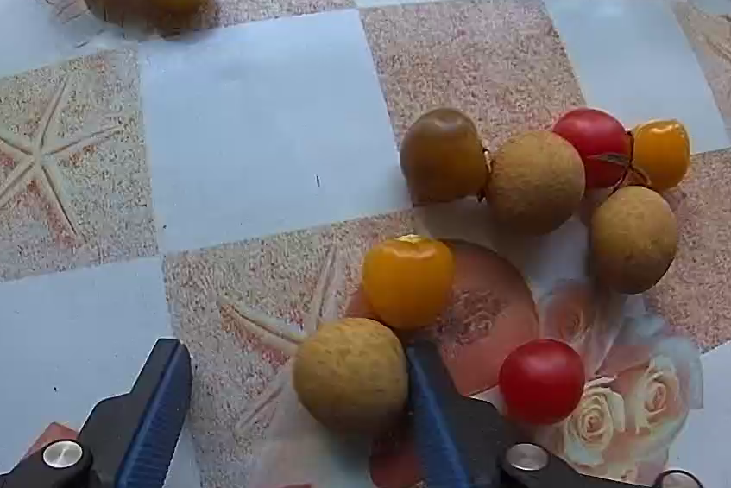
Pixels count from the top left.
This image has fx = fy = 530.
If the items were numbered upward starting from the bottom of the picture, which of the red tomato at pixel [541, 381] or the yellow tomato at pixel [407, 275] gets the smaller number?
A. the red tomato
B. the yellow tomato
A
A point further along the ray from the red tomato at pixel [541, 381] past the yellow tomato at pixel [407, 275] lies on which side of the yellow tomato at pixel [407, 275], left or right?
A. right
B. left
B
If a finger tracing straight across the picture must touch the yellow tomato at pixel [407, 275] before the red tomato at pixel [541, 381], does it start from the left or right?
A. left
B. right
A
